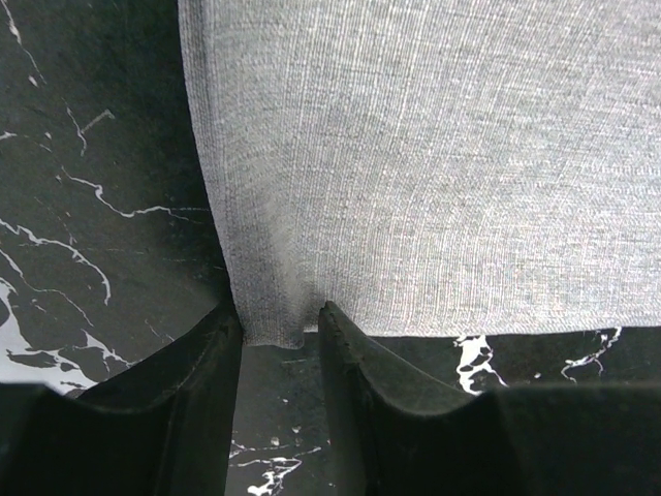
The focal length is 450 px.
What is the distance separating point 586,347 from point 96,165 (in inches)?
8.19

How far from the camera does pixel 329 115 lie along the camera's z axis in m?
0.114

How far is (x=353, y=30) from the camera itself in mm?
104

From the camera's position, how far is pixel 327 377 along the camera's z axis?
0.379 feet

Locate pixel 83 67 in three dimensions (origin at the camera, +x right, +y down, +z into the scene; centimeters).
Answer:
(-5.6, -4.1, 9.5)

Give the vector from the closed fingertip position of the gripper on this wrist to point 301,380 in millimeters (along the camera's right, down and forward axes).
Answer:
(6, 34, 29)

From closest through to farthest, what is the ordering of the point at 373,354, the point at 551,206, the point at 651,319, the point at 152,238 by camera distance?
1. the point at 373,354
2. the point at 152,238
3. the point at 551,206
4. the point at 651,319

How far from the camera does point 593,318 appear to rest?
6.69 inches

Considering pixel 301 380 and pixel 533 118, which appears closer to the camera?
pixel 533 118

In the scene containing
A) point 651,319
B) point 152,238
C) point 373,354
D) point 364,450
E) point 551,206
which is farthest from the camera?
point 651,319

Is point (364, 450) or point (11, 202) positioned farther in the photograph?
point (11, 202)

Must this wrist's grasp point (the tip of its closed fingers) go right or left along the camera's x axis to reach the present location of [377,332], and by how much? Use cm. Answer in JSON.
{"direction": "right", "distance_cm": 3.3}

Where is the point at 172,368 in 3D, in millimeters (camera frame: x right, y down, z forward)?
(-30, 23, 83)

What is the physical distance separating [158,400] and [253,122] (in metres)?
0.071

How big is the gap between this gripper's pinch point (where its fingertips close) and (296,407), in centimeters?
6.2

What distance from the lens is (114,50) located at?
0.095 meters

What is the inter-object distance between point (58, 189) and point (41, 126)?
1.7 centimetres

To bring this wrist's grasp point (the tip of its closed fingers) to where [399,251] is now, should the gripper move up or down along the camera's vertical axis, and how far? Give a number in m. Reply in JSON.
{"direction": "up", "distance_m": 0.018}

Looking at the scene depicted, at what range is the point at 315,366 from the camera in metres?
0.174

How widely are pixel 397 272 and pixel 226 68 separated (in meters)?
0.081

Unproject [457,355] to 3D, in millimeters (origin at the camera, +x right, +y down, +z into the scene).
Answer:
(52, 45, 190)

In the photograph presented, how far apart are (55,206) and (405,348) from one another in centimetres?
13.3

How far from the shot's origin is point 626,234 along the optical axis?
0.161 m

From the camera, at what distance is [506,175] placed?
13.8 centimetres

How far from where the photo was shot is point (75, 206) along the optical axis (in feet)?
0.372

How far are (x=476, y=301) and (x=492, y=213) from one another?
0.100ft

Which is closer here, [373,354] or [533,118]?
[373,354]
